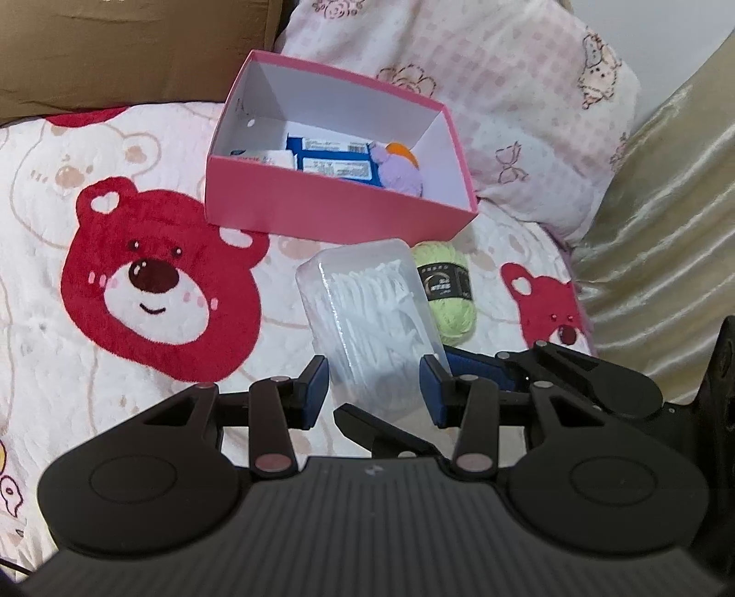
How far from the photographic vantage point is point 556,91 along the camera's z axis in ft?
1.383

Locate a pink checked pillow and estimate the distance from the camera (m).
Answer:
[506,92], 0.435 m

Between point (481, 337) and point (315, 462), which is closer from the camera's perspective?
point (315, 462)

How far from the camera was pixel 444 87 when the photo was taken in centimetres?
44.0

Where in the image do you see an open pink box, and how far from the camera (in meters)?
(331, 211), 0.339 meters

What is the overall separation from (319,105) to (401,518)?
19.09 inches

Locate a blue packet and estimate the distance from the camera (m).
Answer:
(336, 161), 0.420 m

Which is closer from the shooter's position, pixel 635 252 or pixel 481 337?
pixel 481 337

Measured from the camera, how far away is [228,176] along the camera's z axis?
27.7 centimetres

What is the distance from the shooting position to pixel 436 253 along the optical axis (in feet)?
1.196

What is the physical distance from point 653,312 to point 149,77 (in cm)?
104.8

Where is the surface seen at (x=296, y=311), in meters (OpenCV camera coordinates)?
(-0.075, 0.028, 0.342)

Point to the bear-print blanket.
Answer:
[46,322]

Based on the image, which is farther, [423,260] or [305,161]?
[305,161]

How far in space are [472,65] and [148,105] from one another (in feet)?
1.531

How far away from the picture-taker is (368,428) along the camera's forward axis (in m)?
0.127

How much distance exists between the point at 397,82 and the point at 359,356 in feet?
1.382

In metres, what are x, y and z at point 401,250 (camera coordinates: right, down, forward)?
(0.016, -0.017, 0.179)

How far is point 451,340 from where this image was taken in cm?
34.7

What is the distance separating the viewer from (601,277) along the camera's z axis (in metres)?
0.815

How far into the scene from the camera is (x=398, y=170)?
0.421 meters
